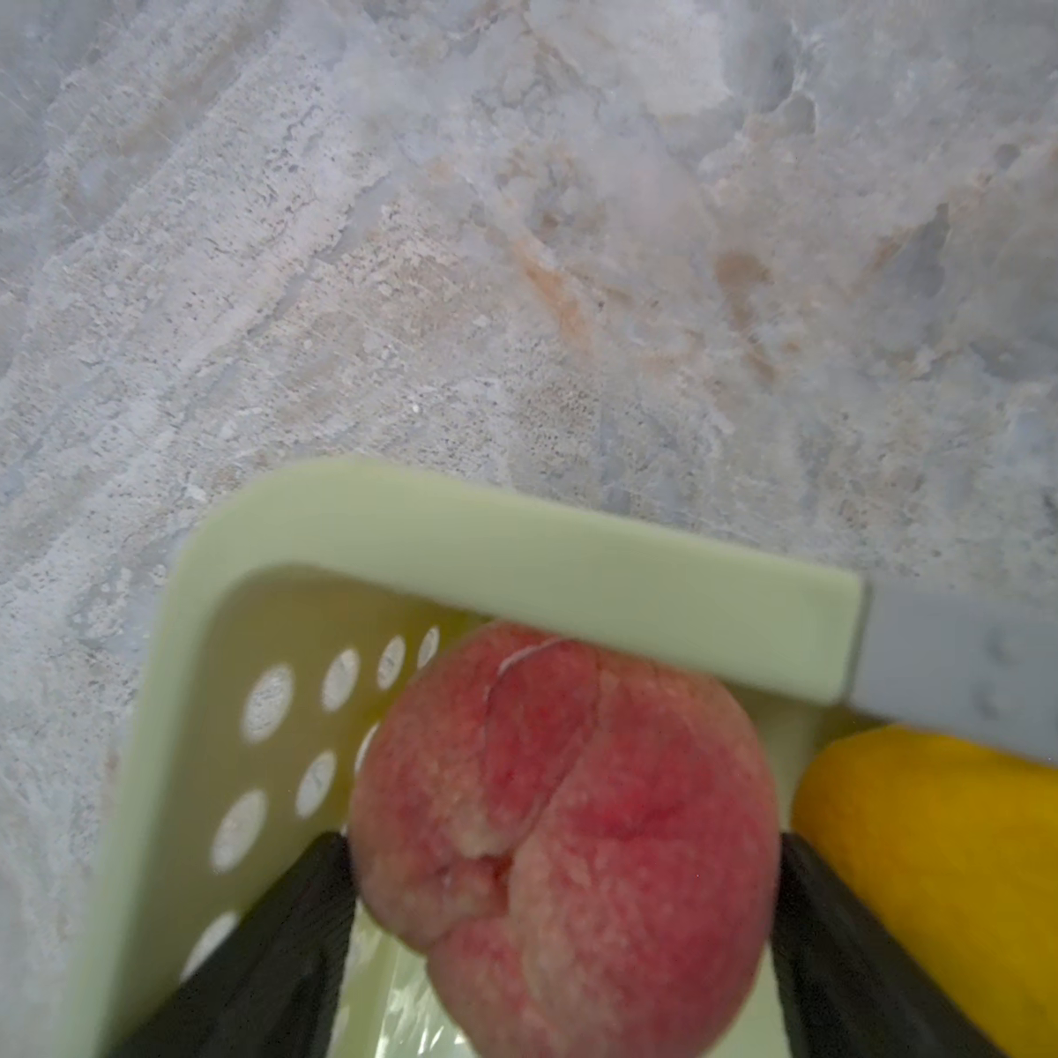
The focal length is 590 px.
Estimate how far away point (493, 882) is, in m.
0.077
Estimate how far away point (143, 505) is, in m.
0.157
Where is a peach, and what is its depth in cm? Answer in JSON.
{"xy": [563, 806], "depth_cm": 7.7}
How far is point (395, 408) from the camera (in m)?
0.149
